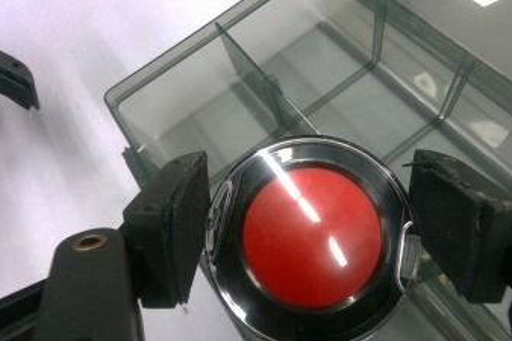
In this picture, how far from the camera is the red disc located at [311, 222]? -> 0.085m
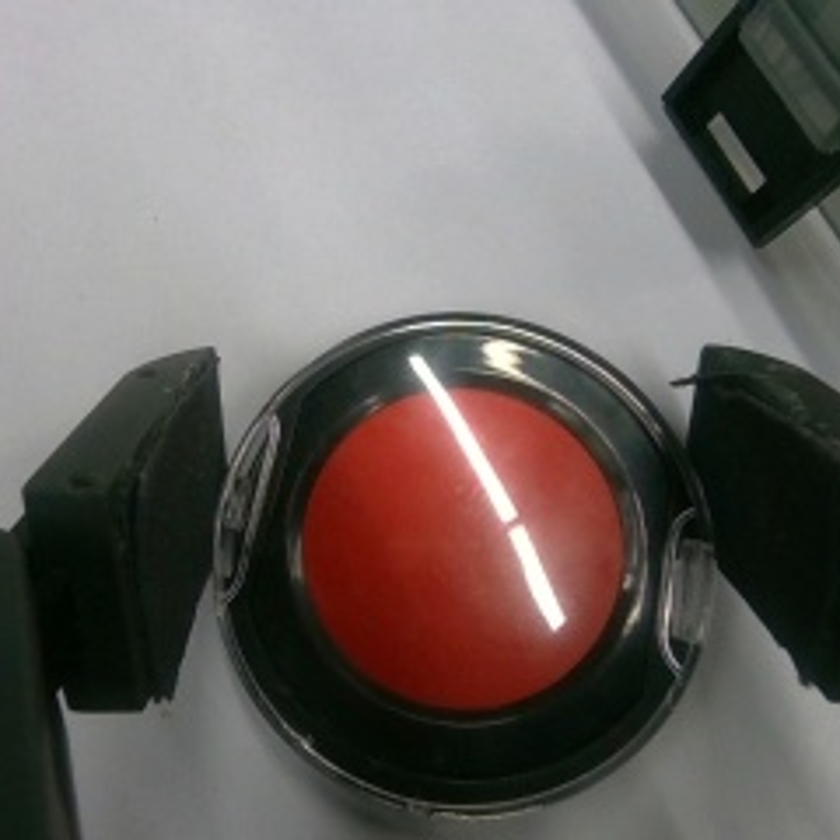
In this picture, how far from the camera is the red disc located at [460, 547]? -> 0.084m
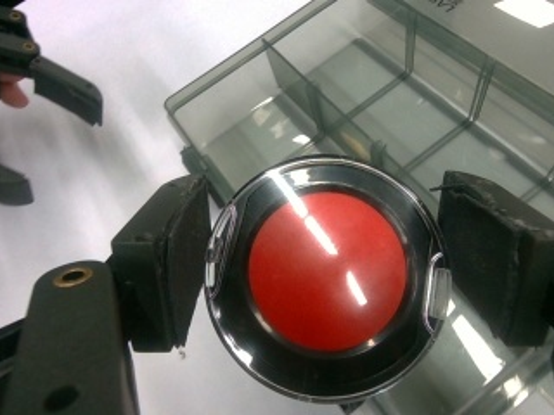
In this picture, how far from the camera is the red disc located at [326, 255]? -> 0.085m
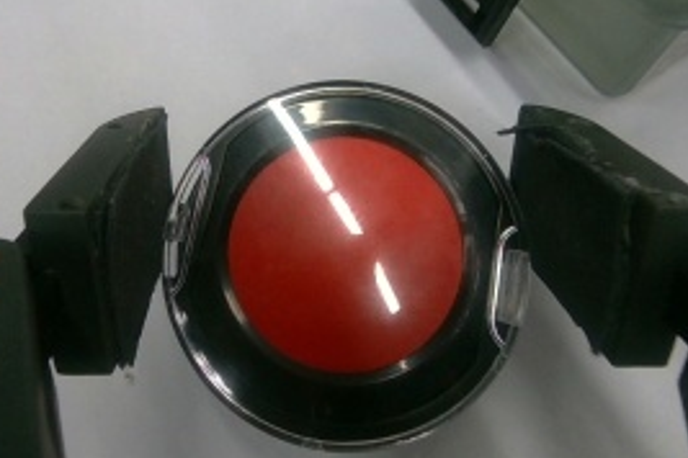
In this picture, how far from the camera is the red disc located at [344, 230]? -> 0.084m
